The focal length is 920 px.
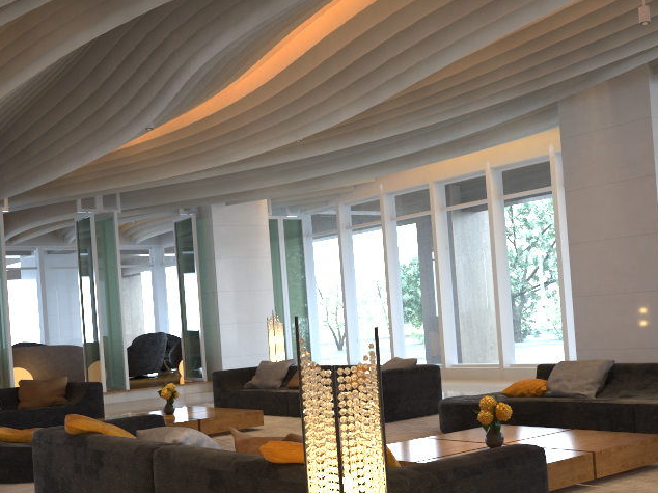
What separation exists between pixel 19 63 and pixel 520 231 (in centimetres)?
883

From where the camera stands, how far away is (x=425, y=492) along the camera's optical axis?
3377mm

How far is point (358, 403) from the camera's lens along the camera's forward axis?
2803 millimetres

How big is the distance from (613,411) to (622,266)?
3.04 m

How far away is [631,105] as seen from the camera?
10.1 metres

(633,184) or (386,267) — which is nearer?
(633,184)

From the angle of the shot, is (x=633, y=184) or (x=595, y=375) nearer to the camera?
(x=595, y=375)

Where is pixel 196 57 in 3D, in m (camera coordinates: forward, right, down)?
(8.44, -1.18, -1.68)

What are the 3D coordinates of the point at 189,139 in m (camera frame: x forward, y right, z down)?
(13.11, -1.94, -1.48)

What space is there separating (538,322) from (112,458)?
10.5 metres

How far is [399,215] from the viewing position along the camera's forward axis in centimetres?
1730

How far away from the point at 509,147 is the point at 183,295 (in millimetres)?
7165

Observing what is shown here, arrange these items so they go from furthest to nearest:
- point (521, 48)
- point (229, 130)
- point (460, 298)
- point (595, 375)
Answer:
point (460, 298) → point (229, 130) → point (521, 48) → point (595, 375)

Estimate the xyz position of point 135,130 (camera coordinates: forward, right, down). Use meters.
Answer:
(10.98, -2.25, -1.34)

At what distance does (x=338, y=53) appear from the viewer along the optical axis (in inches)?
381

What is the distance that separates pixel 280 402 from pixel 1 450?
437 cm

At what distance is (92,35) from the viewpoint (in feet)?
24.3

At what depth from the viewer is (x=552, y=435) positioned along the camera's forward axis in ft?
21.4

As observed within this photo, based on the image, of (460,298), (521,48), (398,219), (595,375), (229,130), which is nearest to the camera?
(595,375)

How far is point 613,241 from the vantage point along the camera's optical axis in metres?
10.3

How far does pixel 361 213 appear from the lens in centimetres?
1821

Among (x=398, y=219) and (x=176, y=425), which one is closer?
(x=176, y=425)

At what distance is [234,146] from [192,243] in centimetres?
528
